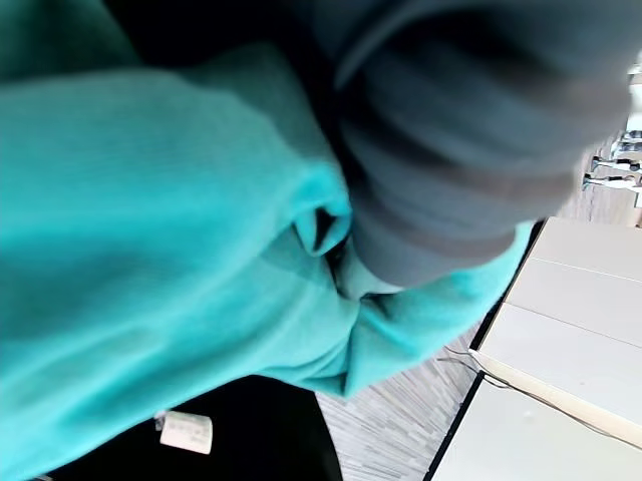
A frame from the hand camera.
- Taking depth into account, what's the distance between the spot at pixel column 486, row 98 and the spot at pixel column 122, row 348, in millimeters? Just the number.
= 99
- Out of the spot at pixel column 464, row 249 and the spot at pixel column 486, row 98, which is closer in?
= spot at pixel column 486, row 98
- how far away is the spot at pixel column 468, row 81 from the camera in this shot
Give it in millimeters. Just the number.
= 62
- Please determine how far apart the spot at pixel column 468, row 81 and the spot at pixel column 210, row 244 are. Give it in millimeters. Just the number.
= 67
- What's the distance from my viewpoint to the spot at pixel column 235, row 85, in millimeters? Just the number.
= 67
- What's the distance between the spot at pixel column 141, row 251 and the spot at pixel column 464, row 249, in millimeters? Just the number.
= 85
